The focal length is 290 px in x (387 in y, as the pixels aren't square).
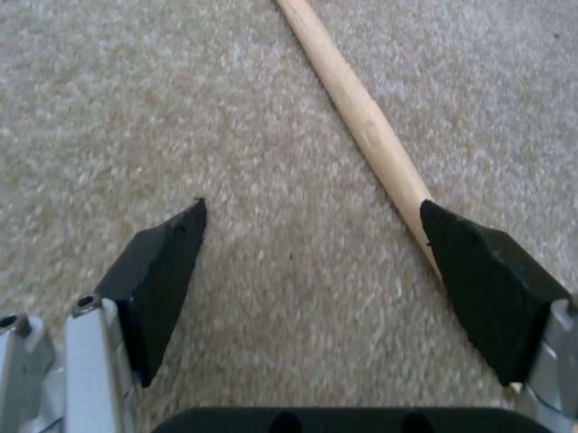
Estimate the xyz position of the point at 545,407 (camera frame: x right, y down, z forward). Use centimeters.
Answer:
(6.4, 3.6, 7.3)

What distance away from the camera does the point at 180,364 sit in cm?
10.2

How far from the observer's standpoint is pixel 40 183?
0.400 ft

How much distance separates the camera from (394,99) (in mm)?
187

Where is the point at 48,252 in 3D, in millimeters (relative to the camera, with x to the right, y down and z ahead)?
(-92, 11, 111)

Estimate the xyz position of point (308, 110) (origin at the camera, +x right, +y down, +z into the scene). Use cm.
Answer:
(1.1, -4.6, 17.0)

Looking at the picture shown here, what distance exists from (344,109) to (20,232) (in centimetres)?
15.2

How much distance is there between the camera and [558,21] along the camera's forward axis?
0.919 ft

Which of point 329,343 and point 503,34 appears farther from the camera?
point 503,34

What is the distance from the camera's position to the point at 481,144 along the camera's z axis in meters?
0.183

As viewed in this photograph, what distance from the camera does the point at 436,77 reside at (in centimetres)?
20.5

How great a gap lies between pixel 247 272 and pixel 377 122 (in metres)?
0.089

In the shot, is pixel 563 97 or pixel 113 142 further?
pixel 563 97

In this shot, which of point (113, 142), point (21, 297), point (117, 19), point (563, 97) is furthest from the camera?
point (563, 97)

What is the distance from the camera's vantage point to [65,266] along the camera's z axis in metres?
0.110

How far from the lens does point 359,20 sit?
22.3 centimetres

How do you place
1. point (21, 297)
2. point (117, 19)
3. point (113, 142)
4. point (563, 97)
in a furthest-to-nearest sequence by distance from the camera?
point (563, 97) > point (117, 19) > point (113, 142) > point (21, 297)

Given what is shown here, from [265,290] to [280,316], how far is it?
0.010m

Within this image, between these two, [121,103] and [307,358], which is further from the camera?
[121,103]

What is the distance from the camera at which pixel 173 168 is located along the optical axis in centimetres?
13.6

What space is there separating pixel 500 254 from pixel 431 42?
18.2 centimetres

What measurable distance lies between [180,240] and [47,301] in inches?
2.01

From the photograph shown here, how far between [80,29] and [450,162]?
22.0 centimetres
